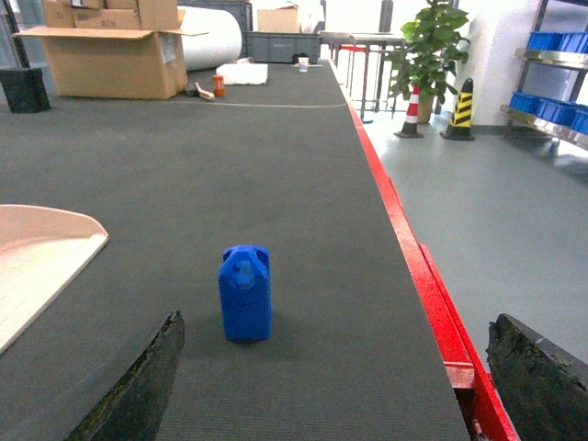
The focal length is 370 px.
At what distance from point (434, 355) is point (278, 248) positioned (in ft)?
0.827

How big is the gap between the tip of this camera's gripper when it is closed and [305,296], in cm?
33.5

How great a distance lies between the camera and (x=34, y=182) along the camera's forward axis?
729 mm

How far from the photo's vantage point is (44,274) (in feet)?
1.491

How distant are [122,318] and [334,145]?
0.732 meters

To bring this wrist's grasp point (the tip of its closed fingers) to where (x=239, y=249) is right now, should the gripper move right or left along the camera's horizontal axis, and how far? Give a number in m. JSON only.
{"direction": "left", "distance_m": 0.066}

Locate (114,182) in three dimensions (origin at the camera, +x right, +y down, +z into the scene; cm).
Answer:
(-37.7, -9.6, 74.0)

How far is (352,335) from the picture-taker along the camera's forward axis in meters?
0.377

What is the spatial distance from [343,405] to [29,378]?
0.278 meters

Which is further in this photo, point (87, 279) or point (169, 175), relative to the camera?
point (169, 175)

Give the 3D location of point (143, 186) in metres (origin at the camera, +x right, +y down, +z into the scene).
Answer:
(-0.311, -0.087, 0.725)

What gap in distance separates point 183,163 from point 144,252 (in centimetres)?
39.0

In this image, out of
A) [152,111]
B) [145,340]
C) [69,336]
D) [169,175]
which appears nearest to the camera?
[145,340]

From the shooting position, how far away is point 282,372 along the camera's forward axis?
1.103 ft

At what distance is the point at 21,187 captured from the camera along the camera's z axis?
0.705 meters

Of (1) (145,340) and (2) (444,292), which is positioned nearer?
(1) (145,340)

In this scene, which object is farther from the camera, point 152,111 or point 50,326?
point 152,111

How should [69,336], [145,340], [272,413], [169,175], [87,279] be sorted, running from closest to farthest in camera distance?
[145,340], [272,413], [69,336], [87,279], [169,175]

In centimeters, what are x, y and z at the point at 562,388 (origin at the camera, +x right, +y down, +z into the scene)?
(5.3, 3.2, 7.4)

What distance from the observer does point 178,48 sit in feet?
5.051

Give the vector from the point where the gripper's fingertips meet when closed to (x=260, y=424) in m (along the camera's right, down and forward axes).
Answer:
(-0.041, 0.133, 0.192)

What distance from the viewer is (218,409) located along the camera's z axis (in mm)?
304

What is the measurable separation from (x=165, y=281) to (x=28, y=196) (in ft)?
1.378

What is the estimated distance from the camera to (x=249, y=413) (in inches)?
11.85

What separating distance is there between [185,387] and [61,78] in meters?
1.584

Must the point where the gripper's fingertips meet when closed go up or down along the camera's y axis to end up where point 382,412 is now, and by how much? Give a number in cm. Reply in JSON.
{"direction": "down", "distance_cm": 12.8}

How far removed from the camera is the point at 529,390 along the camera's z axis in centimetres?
8.1
